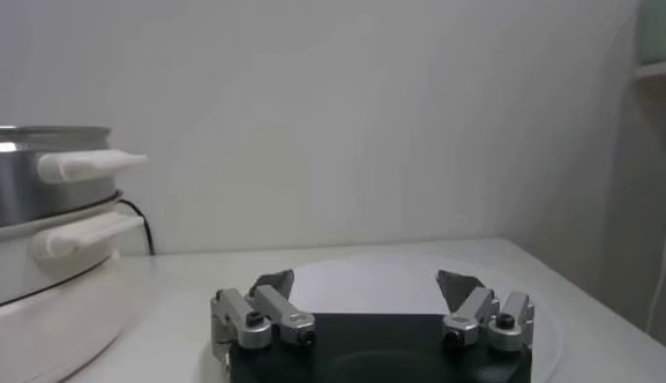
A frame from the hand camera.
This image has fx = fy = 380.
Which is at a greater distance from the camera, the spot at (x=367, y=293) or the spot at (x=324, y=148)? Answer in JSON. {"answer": "spot at (x=324, y=148)"}
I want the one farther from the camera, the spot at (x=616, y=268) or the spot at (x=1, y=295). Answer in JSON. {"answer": "spot at (x=616, y=268)"}
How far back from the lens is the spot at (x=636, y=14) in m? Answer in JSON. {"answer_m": 0.608}
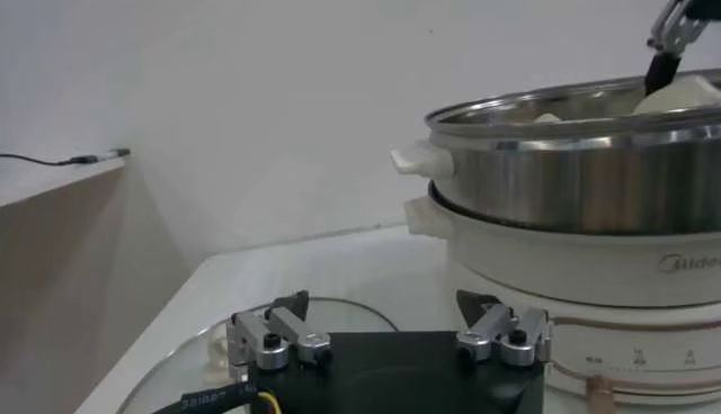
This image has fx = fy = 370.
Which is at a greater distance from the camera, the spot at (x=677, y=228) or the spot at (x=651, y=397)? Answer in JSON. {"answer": "spot at (x=651, y=397)"}
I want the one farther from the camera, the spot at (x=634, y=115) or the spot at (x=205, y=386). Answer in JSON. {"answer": "spot at (x=205, y=386)"}
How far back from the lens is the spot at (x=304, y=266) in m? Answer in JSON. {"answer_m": 0.595}
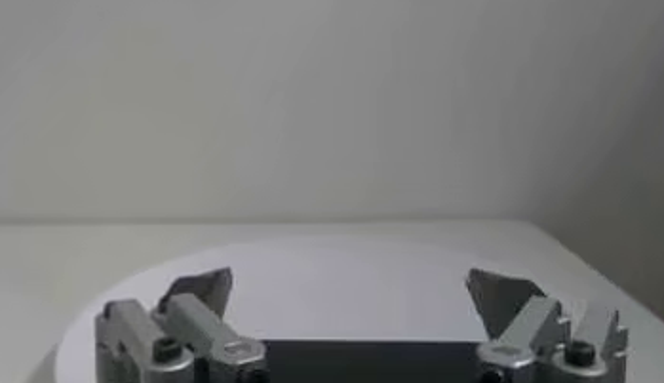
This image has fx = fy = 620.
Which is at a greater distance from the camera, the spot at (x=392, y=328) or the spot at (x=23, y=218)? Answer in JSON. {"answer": "spot at (x=23, y=218)"}
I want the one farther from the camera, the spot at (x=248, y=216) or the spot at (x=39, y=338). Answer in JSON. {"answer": "spot at (x=248, y=216)"}
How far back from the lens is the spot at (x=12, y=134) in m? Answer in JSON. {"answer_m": 0.637}
